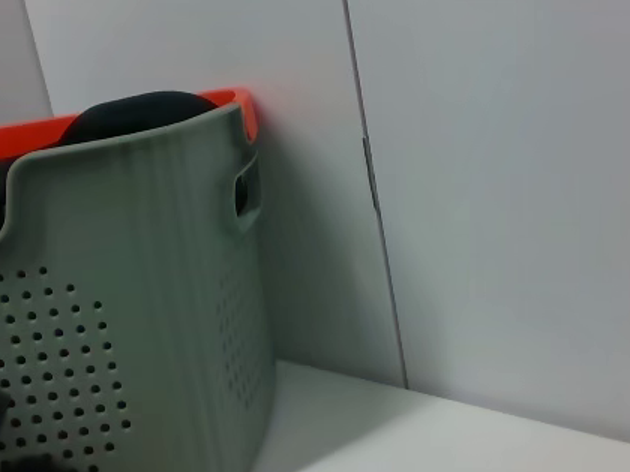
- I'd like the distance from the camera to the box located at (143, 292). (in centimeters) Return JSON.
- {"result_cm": 41.9}
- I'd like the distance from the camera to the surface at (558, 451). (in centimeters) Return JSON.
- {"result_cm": 46.7}
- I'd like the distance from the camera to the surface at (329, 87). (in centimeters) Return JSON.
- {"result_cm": 53.9}
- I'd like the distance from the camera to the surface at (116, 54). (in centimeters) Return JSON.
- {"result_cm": 70.9}
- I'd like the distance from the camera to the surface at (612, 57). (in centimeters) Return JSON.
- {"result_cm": 40.5}
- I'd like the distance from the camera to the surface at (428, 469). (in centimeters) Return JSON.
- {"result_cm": 47.2}
